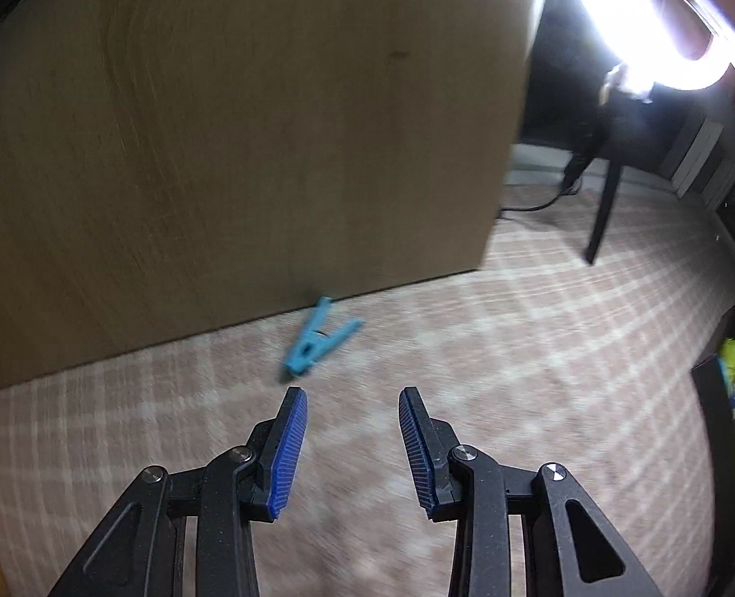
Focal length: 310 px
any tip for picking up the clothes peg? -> Grip it gently across its body, and avoid squeezing the two handle ends together so it doesn't spring open.
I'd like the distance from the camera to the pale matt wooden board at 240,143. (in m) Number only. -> 0.112
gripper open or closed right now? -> It's open, with a clear gap between the two fingers.
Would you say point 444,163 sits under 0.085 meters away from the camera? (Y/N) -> N
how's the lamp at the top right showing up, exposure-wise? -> Overexposed, blown out to white
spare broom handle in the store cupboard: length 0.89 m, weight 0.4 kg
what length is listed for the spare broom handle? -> The spare broom handle is listed as 0.89 m long.
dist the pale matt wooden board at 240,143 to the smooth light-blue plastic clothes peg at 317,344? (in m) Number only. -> 0.118
